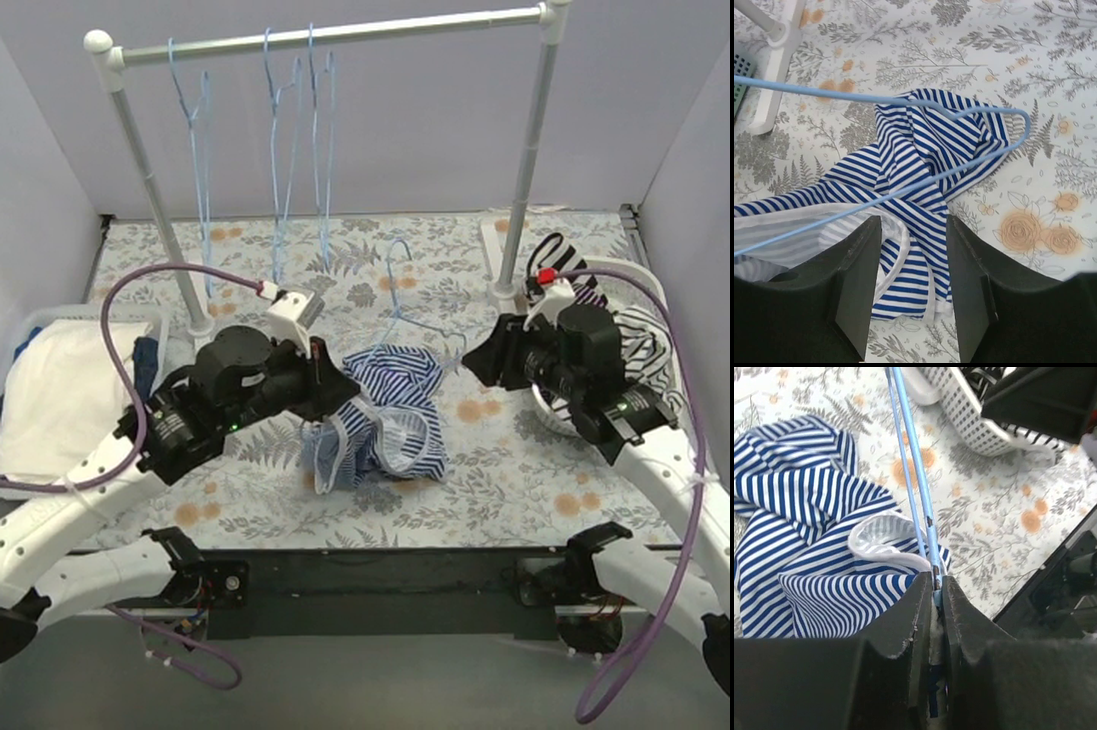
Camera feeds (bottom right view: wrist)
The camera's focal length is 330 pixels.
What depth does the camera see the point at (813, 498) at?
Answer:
35.4 centimeters
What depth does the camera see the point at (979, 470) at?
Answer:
51.8 centimeters
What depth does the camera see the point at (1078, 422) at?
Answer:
23.9 centimeters
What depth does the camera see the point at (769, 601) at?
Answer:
33.3 centimeters
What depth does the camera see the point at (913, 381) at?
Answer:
48.4 centimeters
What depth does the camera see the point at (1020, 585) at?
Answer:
49.7 centimeters
